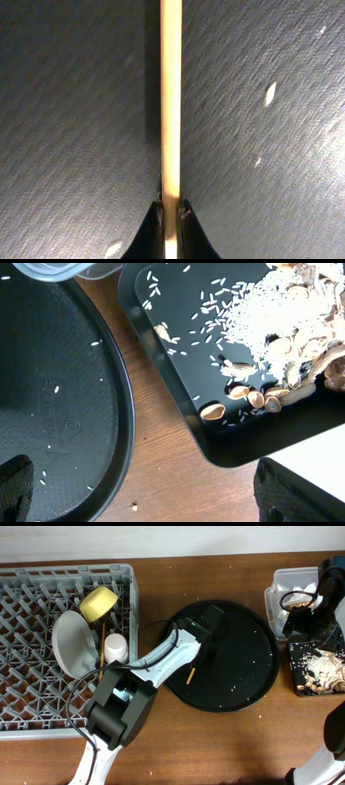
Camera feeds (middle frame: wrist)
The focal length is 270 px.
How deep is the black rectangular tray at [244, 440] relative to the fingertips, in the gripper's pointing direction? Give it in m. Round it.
0.13 metres
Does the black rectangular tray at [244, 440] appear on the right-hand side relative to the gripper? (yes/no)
yes
